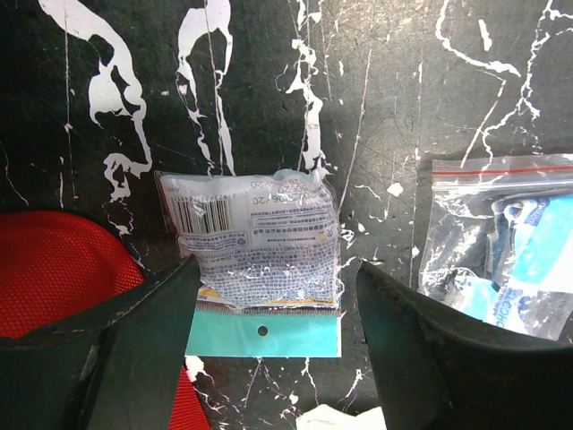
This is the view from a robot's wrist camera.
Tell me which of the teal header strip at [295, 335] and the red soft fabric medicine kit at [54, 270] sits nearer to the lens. The red soft fabric medicine kit.
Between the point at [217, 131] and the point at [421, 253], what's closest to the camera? The point at [217, 131].
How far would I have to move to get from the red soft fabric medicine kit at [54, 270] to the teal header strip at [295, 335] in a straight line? 109 mm.
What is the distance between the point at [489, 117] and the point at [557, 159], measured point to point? 33 mm.
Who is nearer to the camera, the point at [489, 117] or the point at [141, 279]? The point at [489, 117].
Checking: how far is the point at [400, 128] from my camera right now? 140 mm.
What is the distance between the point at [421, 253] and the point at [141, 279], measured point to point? 137 mm.
